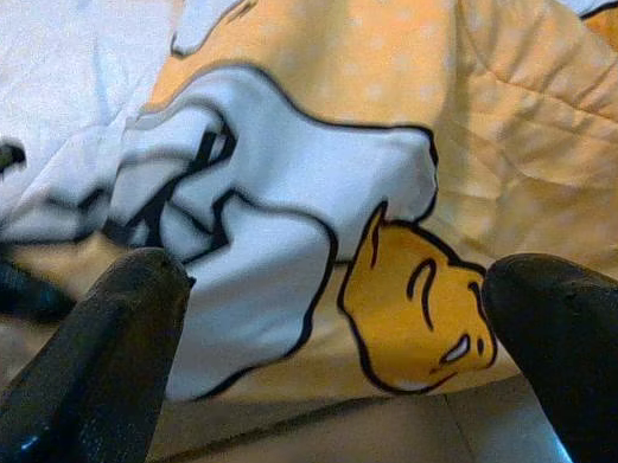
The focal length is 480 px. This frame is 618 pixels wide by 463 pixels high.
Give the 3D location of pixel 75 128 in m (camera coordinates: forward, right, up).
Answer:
(0.387, -0.189, 0.083)

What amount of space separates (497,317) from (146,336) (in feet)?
0.225

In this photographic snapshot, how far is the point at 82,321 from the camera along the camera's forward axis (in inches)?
2.75

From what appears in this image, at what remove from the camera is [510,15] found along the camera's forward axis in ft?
1.100

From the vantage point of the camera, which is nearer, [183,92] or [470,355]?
[183,92]

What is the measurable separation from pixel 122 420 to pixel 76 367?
0.013m

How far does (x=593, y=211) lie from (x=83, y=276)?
367mm

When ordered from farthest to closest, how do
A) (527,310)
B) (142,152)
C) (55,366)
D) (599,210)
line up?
(599,210) > (142,152) > (527,310) > (55,366)

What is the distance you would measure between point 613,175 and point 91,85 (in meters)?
0.425

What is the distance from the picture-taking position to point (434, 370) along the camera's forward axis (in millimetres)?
295

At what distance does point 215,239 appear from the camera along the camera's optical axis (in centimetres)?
20.8

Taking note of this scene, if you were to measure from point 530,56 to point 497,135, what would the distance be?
5.9cm

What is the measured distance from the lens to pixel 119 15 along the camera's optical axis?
1.513ft

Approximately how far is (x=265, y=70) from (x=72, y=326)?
0.679 feet

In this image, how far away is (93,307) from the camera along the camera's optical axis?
7.3cm

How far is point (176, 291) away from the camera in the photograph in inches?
3.83

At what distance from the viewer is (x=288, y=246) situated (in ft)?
0.721

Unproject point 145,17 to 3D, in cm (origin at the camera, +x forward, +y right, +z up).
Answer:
(44.9, -15.4, 20.1)

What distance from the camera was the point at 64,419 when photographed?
5.7 centimetres

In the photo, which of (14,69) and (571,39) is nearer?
(571,39)

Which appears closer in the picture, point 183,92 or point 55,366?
point 55,366

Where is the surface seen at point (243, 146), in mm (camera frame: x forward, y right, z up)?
(228, -31, 40)

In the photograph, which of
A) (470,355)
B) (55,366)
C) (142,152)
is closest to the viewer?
(55,366)
